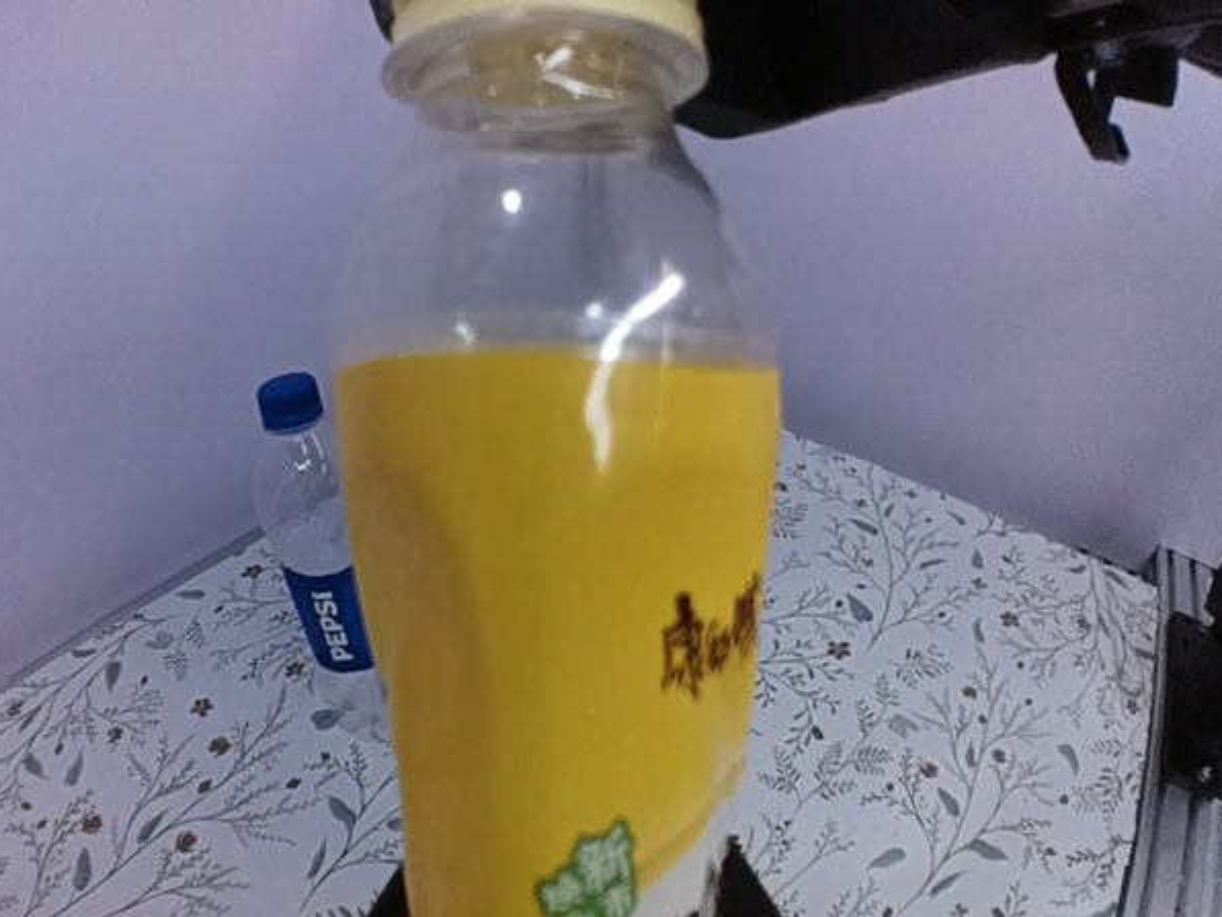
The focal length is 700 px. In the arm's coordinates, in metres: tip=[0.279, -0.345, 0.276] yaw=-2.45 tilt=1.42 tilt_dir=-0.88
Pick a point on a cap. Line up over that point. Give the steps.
Cap: pixel (288, 399)
Where the gripper would land: (573, 837)
Gap right in the image ≈ -0.133 m
Gap up in the image ≈ 0.225 m
Image right, in the arm's axes = (cos(yaw), sin(yaw)) = (cos(-2.45), sin(-2.45)) = (-0.770, -0.638)
Image up, in the arm's axes = (-sin(yaw), cos(yaw)) = (0.638, -0.770)
Move = gap right × image right + gap up × image up = -0.133 × (-0.770, -0.638) + 0.225 × (0.638, -0.770) = (0.246, -0.088) m
Target = tip + move = (0.279, -0.345) + (0.246, -0.088) = (0.525, -0.433) m
Distance to move = √(0.246² + (-0.088)²) = 0.261 m
Lined up to begin with (within 0.02 m)? 0.261 ≥ 0.02, so no
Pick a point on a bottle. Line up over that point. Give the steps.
Bottle: pixel (298, 483)
Where the gripper would land: (573, 837)
Gap right in the image ≈ -0.133 m
Gap up in the image ≈ 0.216 m
Image right, in the arm's axes = (cos(yaw), sin(yaw)) = (cos(-2.45), sin(-2.45)) = (-0.770, -0.638)
Image up, in the arm's axes = (-sin(yaw), cos(yaw)) = (0.638, -0.770)
Move = gap right × image right + gap up × image up = -0.133 × (-0.770, -0.638) + 0.216 × (0.638, -0.770) = (0.240, -0.081) m
Target = tip + move = (0.279, -0.345) + (0.240, -0.081) = (0.519, -0.426) m
Distance to move = √(0.240² + (-0.081)²) = 0.253 m
Lined up to begin with (within 0.02 m)? 0.253 ≥ 0.02, so no
